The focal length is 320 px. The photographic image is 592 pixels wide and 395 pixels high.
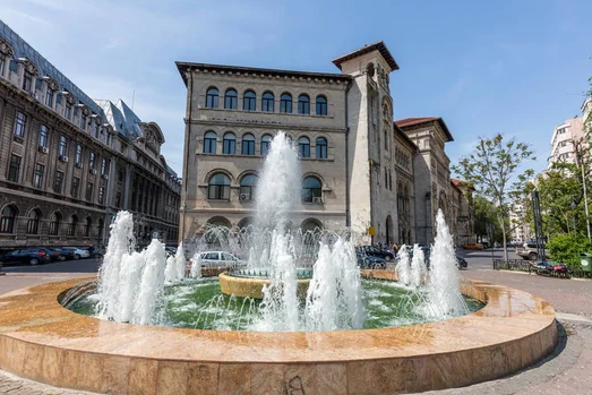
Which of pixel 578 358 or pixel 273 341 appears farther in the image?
pixel 578 358

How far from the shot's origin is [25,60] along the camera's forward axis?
2821cm

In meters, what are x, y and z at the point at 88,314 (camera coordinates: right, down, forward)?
(-4.82, 2.71, 7.27)

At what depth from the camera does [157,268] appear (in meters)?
6.89

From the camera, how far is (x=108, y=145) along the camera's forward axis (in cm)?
4203

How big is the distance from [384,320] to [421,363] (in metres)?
3.46

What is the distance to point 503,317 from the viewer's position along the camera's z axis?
5.22 m

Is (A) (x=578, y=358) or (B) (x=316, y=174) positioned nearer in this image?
(A) (x=578, y=358)

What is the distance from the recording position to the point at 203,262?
16790mm

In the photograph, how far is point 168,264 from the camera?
42.1 feet

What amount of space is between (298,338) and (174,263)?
34.6ft

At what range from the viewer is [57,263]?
25.2m

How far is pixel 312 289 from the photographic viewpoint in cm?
663

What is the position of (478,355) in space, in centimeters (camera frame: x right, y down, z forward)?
(217, 189, 372)

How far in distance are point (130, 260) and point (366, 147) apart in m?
24.7

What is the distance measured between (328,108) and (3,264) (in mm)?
28493

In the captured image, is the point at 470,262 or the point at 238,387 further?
the point at 470,262

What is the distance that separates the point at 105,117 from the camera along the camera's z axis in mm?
44691

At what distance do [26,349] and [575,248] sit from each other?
2065cm

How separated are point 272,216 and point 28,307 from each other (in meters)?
19.8

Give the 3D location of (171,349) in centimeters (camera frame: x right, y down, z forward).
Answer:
(-139, 169, 347)

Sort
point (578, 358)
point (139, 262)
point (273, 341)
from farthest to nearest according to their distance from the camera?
point (139, 262)
point (578, 358)
point (273, 341)

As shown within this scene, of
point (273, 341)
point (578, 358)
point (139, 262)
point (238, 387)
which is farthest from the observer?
point (139, 262)
